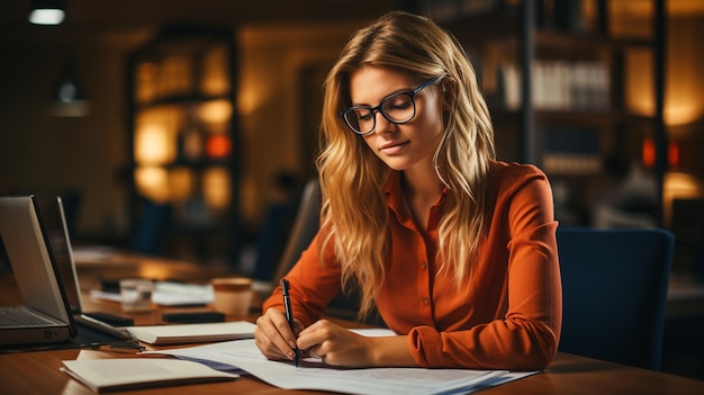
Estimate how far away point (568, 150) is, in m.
4.852
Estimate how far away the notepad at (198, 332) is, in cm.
176.2
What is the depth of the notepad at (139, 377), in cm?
136.3
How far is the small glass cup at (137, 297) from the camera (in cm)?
218.4
